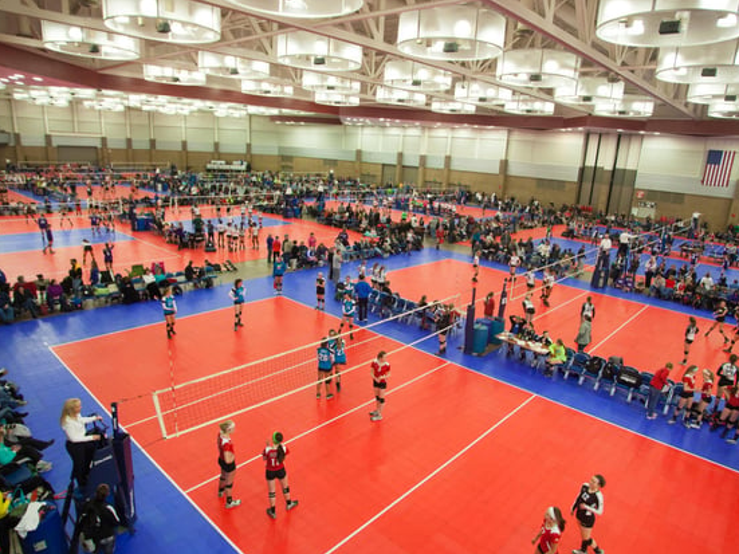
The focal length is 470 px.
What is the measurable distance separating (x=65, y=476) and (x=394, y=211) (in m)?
40.9

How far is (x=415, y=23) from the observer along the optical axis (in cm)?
1061

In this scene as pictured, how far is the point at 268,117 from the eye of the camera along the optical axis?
7273 centimetres

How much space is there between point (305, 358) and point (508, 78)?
36.5 ft

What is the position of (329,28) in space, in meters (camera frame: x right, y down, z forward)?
(-1.13, -7.07, 13.33)

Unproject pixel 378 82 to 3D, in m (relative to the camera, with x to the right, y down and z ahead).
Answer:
(0.48, -9.21, 22.06)

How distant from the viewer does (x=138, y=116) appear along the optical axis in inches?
2582

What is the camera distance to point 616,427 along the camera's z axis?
1164 centimetres

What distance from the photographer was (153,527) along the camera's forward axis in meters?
8.10

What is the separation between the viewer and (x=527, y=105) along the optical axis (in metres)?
25.9

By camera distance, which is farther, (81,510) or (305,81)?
(305,81)

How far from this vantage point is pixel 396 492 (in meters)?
8.95

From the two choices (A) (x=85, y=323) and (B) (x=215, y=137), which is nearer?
(A) (x=85, y=323)

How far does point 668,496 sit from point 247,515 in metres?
8.24

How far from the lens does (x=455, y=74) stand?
66.0 ft

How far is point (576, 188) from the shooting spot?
48.9 meters

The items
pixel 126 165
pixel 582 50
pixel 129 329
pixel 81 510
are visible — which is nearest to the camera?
pixel 81 510

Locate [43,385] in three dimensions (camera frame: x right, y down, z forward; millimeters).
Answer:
(-8368, 2797, 12483)

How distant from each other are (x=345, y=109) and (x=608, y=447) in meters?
45.9

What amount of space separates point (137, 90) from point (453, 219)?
23.7 m

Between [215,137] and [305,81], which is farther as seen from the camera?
[215,137]

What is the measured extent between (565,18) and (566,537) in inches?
655

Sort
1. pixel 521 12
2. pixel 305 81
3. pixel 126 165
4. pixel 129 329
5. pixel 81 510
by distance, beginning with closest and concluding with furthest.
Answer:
pixel 81 510 → pixel 521 12 → pixel 129 329 → pixel 305 81 → pixel 126 165
